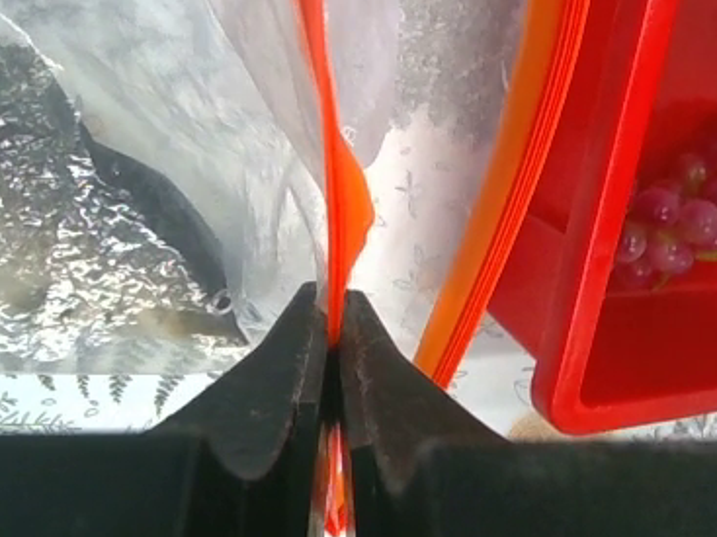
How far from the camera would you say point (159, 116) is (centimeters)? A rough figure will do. 26
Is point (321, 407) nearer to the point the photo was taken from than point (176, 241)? yes
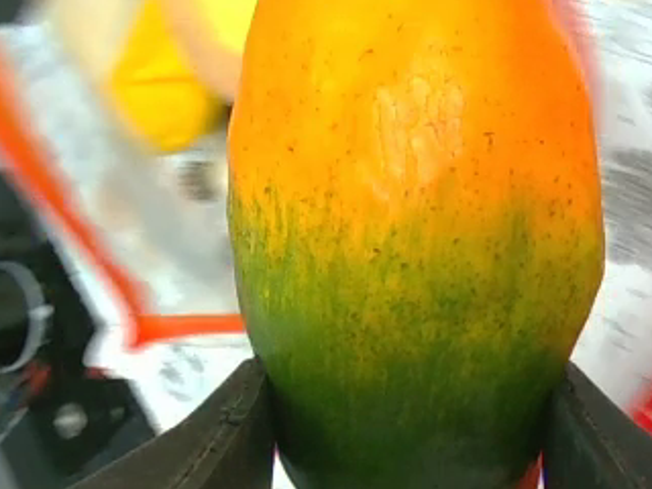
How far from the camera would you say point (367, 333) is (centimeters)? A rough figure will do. 11
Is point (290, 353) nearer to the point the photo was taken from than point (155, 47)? yes
